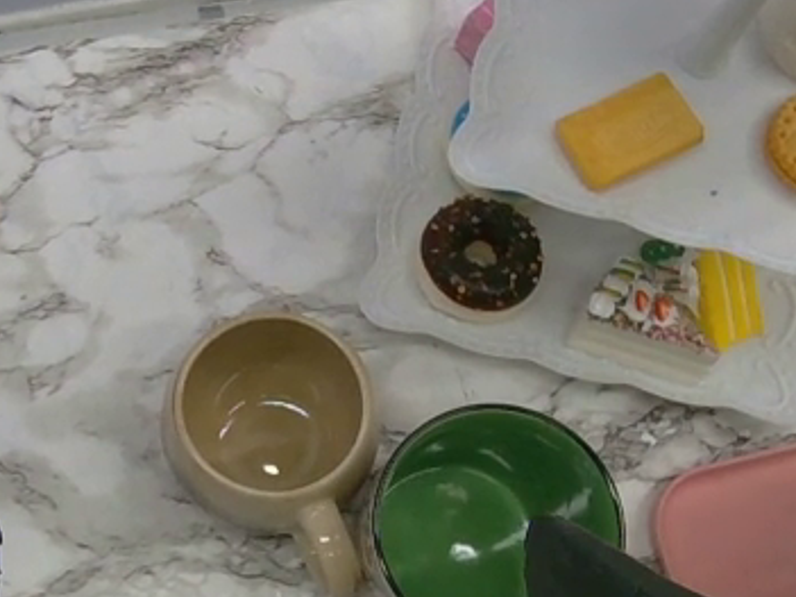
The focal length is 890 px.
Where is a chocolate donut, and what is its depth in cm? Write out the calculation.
Position in the image: (481, 253)
Edge pixels: (422, 235), (538, 274)
Apparent size = √((538 - 422)² + (274 - 235)²) = 122 px
True size ≈ 6.5 cm
Distance from the camera = focal length × true size / apparent size = 890 × 6.5 / 122 = 47.4 cm
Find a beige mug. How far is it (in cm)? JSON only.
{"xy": [271, 432], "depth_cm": 45.9}
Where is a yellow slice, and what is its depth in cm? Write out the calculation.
Position in the image: (642, 125)
Edge pixels: (570, 160), (687, 105)
Apparent size = √((687 - 570)² + (160 - 105)²) = 129 px
True size ≈ 5.7 cm
Distance from the camera = focal length × true size / apparent size = 890 × 5.7 / 129 = 39.3 cm
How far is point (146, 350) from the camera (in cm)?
48.4
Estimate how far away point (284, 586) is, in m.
0.455
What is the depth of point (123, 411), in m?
0.475
